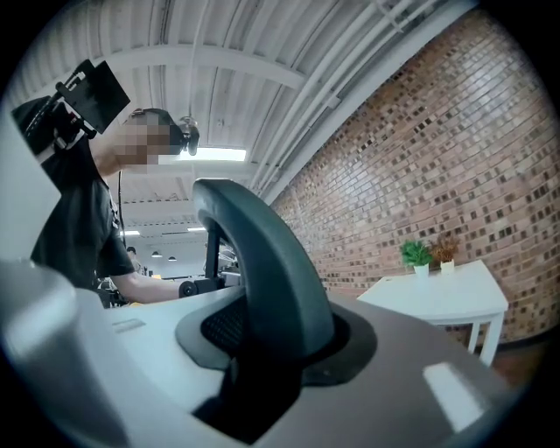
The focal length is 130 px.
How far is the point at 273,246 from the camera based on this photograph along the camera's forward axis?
64mm

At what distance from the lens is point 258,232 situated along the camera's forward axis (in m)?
0.067

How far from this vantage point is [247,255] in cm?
7.1

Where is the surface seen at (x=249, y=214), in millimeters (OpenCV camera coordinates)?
(-16, -4, 70)

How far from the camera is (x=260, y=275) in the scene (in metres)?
0.068

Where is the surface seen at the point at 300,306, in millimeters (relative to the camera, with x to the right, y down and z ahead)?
(10, 41, 58)

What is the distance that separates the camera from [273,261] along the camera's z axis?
0.209ft

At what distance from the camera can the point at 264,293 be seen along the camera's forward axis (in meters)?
0.067

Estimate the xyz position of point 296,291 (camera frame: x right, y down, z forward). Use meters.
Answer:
(0.008, 0.034, 0.059)

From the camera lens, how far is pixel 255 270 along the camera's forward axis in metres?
0.069

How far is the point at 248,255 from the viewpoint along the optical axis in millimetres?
70

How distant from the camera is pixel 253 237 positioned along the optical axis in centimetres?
6.8
